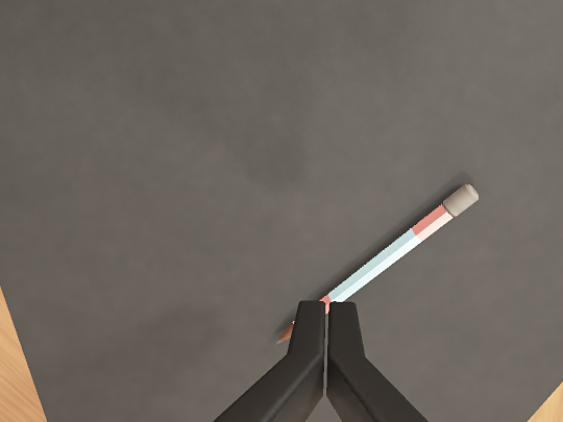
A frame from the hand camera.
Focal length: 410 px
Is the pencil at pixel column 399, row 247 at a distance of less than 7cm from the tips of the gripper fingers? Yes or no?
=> yes
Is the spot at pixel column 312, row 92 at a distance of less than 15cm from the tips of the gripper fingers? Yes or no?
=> yes
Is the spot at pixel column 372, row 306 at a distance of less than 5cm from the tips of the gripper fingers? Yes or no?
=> no
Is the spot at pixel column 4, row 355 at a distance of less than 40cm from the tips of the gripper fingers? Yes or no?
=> yes
